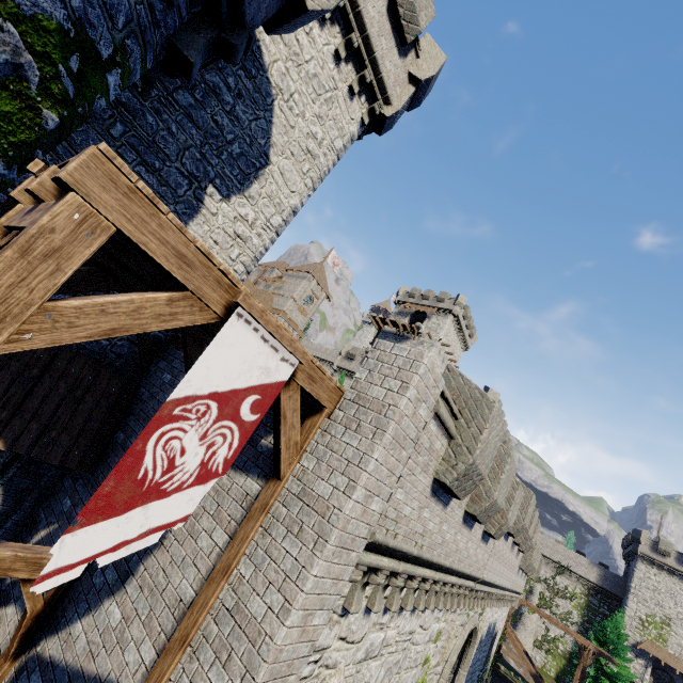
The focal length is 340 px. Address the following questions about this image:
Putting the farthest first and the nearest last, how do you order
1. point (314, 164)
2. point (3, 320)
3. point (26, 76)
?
point (314, 164) → point (26, 76) → point (3, 320)

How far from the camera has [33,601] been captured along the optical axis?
5242mm

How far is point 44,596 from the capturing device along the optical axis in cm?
570

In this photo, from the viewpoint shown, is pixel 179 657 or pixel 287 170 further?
pixel 287 170

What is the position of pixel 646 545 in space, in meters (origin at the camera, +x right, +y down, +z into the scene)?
(41.85, 28.07, 46.91)

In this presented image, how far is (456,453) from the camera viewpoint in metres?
6.22

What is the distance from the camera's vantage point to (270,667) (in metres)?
3.75

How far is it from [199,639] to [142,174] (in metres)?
8.36

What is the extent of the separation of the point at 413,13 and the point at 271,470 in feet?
48.0

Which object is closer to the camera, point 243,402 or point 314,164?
point 243,402

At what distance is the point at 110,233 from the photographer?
265 centimetres

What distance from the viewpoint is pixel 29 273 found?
7.75 ft

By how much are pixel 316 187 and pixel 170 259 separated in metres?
9.28

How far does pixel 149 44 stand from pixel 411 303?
51506 mm

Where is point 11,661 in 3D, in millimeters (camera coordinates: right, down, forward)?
(-4976, 4815, 5145)

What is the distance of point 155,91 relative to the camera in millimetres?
7238

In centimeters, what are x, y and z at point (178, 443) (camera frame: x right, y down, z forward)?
(-155, 97, 325)

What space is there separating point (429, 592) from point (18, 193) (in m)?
11.9

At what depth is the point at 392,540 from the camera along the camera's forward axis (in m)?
5.34

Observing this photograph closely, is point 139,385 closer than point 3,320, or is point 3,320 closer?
point 3,320

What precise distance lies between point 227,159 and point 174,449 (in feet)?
26.2

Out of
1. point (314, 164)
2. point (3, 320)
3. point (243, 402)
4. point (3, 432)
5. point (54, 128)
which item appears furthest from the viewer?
point (314, 164)

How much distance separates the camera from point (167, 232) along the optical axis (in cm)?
293
